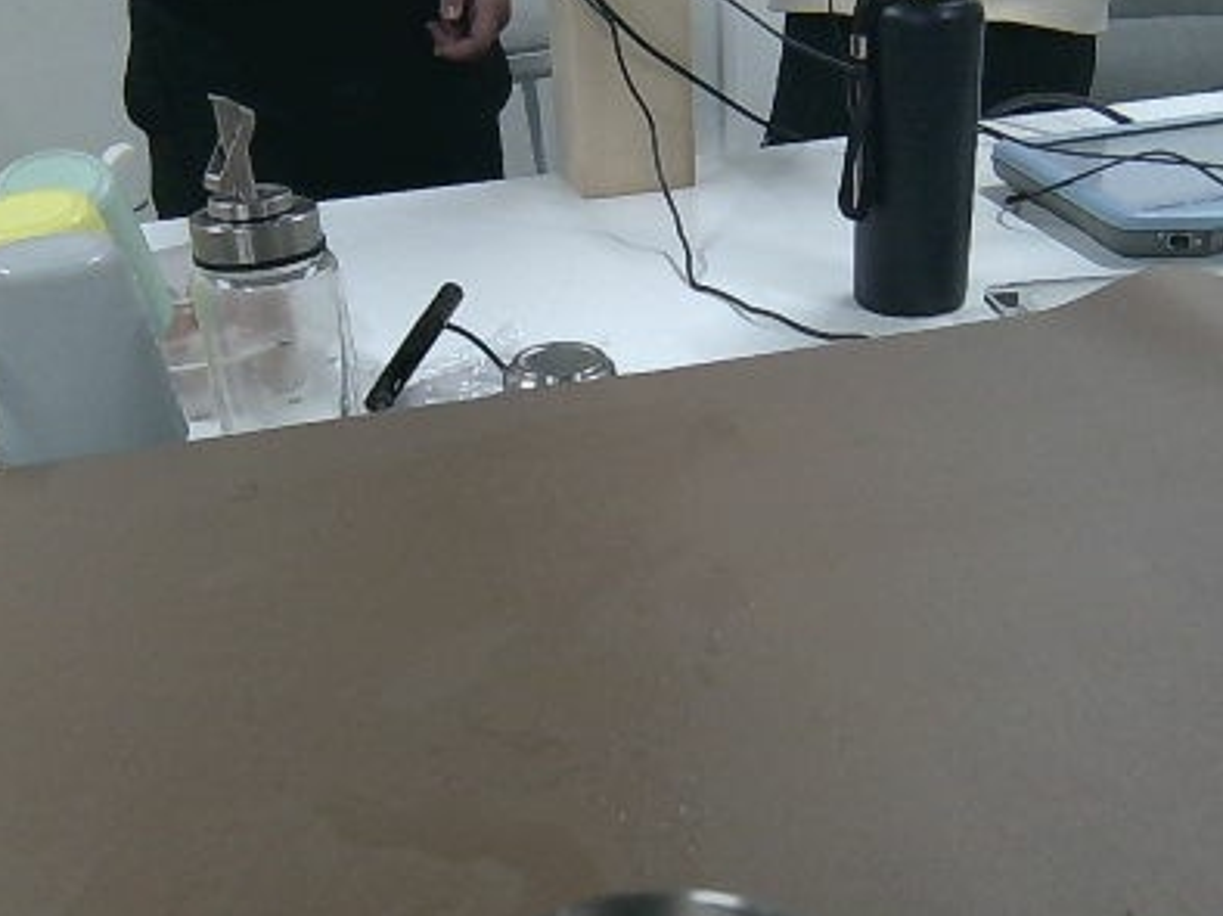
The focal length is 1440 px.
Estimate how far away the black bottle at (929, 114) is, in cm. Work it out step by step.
True span: about 7.1 cm
Edge pixels: (852, 109), (976, 118)
Span in pixels = sqrt((976 - 852)^2 + (118 - 109)^2) = 124 px
Depth = focal length * true span / span in pixels = 1440 * 7.1 / 124 = 82.5 cm
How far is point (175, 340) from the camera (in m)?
0.599
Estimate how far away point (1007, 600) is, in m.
0.407
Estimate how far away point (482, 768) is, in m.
0.353
